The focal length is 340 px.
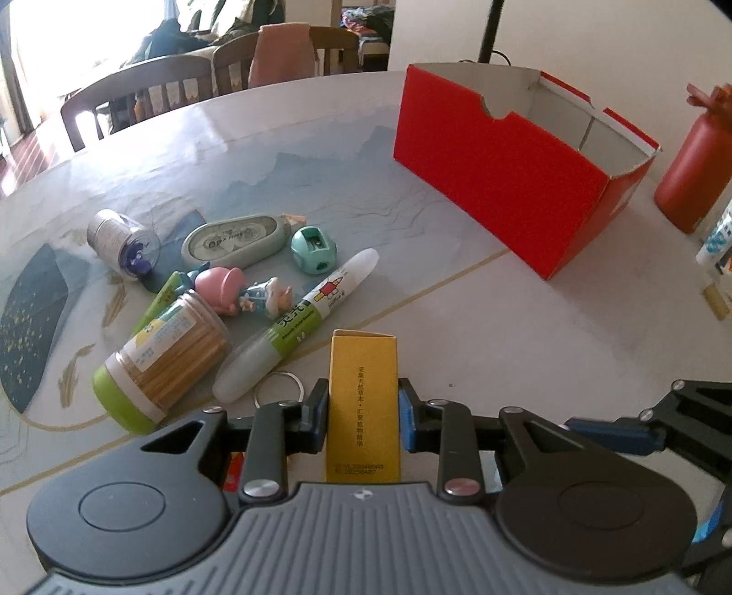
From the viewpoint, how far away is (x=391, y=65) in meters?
1.010

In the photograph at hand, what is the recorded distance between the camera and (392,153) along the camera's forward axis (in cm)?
34.8

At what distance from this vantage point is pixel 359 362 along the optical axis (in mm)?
135

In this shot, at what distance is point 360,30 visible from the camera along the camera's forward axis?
2539 mm

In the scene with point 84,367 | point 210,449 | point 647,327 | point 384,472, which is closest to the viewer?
point 210,449

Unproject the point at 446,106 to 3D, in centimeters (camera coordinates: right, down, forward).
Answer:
(7.1, -16.7, 25.0)

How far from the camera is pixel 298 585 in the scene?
0.118ft

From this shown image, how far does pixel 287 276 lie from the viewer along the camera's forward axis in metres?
0.234

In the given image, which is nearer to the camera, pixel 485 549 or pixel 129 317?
pixel 485 549

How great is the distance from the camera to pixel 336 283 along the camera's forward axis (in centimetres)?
21.2

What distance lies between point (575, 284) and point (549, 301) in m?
0.043

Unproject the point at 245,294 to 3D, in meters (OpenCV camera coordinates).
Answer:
(-0.071, -0.005, 0.197)

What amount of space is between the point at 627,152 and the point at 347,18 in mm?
3602

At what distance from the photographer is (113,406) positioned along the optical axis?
131 mm

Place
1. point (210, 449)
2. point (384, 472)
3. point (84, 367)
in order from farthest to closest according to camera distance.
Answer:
1. point (84, 367)
2. point (384, 472)
3. point (210, 449)

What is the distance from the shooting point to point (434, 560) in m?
0.041

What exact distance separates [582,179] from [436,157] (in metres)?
0.143

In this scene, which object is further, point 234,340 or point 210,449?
point 234,340

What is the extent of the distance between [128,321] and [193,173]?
7.19 inches

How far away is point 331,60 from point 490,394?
1074 mm

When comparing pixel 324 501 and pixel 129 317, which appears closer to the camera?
pixel 324 501

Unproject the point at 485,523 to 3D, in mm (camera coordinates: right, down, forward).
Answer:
(22, 39, 49)

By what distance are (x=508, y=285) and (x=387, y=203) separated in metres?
0.126
